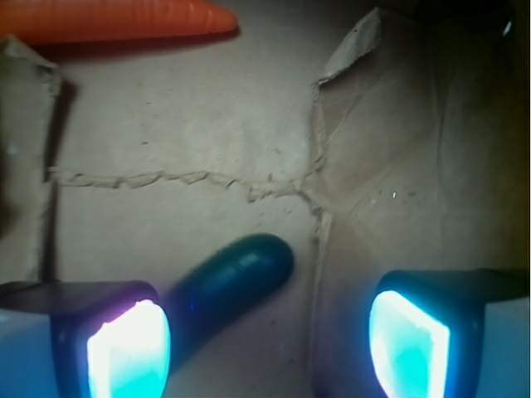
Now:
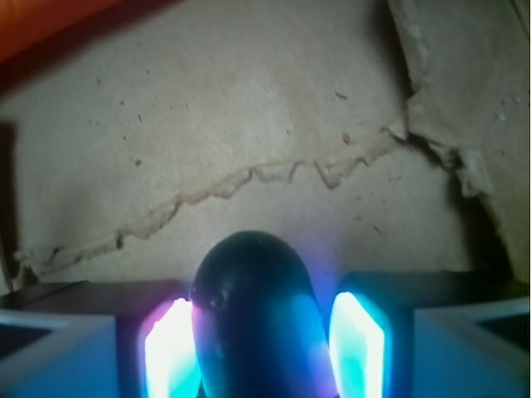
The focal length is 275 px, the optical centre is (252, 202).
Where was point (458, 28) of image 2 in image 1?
[366, 137]
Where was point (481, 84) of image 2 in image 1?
[367, 176]
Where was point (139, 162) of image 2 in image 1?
[146, 143]
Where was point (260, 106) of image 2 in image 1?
[227, 138]
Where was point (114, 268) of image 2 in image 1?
[109, 198]
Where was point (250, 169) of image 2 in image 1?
[206, 173]
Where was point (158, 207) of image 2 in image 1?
[146, 174]
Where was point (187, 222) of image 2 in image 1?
[160, 189]
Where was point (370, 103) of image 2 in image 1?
[293, 161]
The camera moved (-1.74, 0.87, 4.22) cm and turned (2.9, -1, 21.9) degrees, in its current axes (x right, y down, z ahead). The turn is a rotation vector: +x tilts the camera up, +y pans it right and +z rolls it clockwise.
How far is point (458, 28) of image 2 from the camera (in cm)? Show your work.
In image 1: (366, 137)
Lens distortion: too large to triangulate
Estimated depth: about 6.1 cm
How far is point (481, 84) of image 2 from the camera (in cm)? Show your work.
In image 1: (367, 176)
Lens distortion: too large to triangulate
Estimated depth: about 6.3 cm
